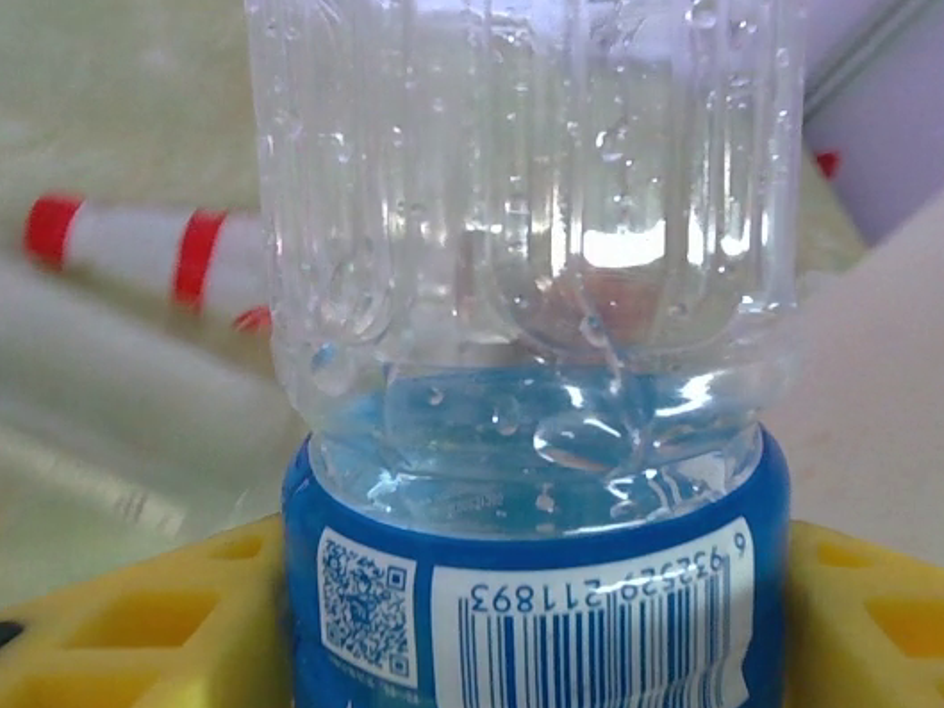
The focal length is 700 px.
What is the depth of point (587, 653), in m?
0.06
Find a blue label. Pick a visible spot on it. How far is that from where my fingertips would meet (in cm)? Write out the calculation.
Where the fingertips would meet: pixel (539, 514), depth ≈ 9.5 cm
Blue label: pixel (648, 625), depth ≈ 6.2 cm
Ahead = object depth - fingertip depth = 6.2 - 9.5 = -3.3 cm
Right of the fingertips ≈ 0.9 cm
Down from the fingertips ≈ 0.0 cm
Total distance = √(ahead² + right² + down²) = √((-3.3)² + 0.9² + 0.0²) = 3.4 cm
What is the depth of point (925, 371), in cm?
17.1
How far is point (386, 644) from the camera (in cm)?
6.2
